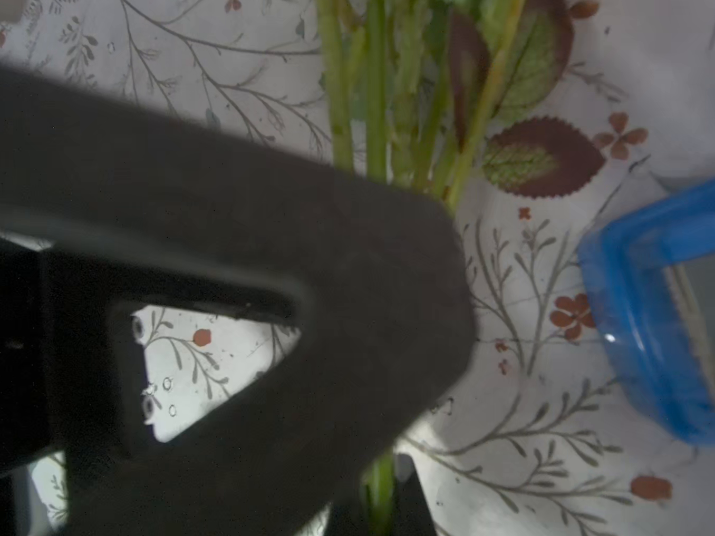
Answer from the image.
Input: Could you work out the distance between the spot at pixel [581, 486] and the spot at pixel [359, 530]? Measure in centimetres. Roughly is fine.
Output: ~7 cm
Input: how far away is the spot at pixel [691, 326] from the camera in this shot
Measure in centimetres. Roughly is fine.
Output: ~6 cm
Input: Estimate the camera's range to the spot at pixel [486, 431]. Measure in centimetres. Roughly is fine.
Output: ~11 cm
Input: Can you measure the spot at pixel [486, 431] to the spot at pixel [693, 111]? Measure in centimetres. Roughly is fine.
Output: ~10 cm
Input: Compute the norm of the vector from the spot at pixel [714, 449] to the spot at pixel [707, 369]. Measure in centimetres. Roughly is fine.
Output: ~5 cm
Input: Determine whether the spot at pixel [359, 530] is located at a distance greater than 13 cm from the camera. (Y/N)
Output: N
